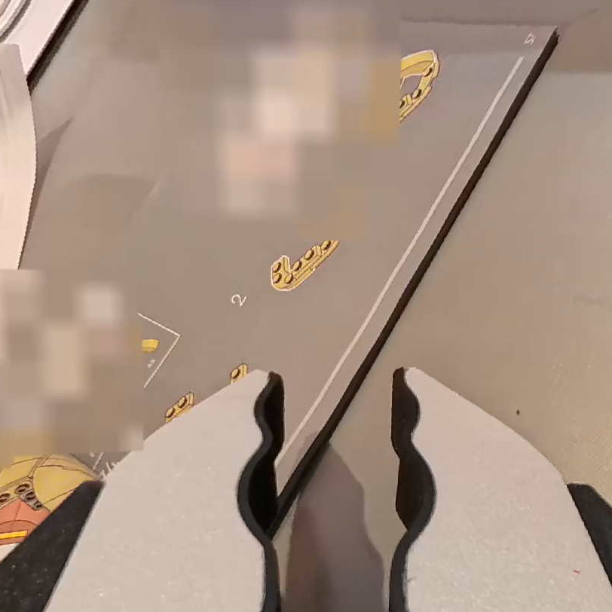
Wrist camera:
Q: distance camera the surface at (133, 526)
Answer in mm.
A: 82
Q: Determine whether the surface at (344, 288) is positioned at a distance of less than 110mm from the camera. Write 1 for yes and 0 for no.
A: 0
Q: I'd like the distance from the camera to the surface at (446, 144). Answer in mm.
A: 192
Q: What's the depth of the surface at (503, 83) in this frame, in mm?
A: 191
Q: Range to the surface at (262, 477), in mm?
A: 96
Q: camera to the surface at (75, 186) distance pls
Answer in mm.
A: 290
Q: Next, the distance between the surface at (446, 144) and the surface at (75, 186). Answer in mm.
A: 173
